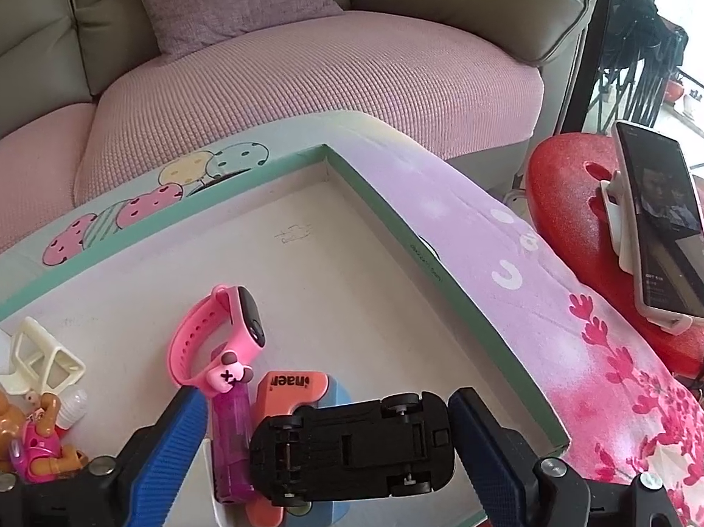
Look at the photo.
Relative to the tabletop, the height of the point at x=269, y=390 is two centimetres.
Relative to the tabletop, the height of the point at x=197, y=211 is two centimetres.
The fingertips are four centimetres off the tabletop.
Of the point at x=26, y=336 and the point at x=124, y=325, the point at x=26, y=336 is higher.
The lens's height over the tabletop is seventeen centimetres.
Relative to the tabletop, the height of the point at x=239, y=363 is three centimetres.
